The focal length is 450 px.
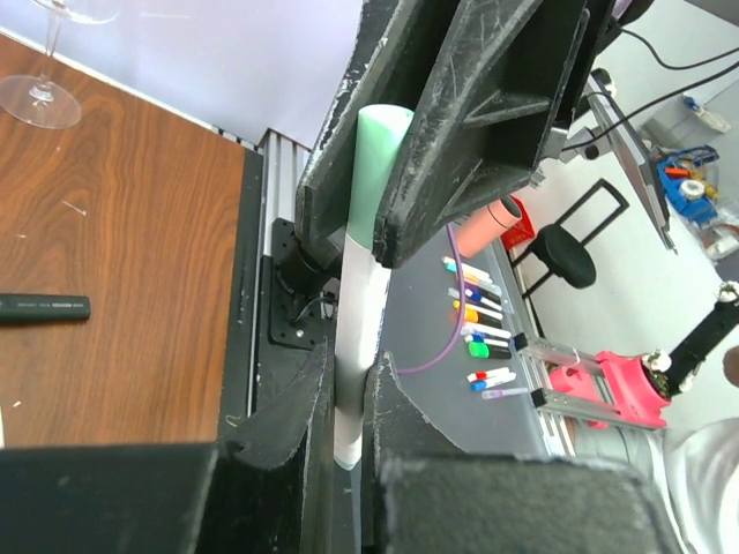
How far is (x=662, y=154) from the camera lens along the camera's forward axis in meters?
2.38

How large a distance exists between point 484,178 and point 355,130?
5.4cm

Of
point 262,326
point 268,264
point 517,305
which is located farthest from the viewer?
point 517,305

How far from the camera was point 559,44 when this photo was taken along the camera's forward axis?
0.12 meters

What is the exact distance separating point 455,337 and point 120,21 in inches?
25.73

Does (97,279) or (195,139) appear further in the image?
(195,139)

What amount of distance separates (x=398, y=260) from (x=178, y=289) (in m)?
0.46

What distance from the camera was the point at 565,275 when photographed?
5.921 feet

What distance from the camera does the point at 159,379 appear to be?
429mm

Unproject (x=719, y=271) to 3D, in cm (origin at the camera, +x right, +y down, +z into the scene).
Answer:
(157.7, -4.1, 204.5)

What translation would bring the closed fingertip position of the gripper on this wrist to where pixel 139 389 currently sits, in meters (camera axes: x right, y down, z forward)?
(-0.211, 0.076, 0.264)

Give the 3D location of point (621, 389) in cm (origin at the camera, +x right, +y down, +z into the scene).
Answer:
(51.2, 22.7, 93.2)

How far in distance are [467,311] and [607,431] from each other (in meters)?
0.43

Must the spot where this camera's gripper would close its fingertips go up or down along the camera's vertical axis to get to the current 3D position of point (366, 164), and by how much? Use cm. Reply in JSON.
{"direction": "up", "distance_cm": 4.9}

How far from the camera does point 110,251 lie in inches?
18.47

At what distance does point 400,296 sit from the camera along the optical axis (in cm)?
72.1

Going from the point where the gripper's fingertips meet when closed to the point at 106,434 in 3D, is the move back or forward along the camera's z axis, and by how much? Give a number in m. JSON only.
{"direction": "forward", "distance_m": 0.229}

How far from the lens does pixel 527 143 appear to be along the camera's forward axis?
0.14 meters

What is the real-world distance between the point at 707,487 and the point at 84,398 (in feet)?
3.61

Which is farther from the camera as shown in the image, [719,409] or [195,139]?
[719,409]

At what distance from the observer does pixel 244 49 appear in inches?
25.23

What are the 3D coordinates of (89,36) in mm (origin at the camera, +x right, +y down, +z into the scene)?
(-391, -333, 606)

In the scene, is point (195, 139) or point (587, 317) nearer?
point (195, 139)

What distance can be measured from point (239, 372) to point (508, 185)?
415 mm

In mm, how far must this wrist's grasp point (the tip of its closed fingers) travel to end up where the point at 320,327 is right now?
436

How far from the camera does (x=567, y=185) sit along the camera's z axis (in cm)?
244.6

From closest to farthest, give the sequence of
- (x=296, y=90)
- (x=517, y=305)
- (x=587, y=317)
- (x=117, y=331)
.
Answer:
(x=117, y=331) → (x=296, y=90) → (x=517, y=305) → (x=587, y=317)
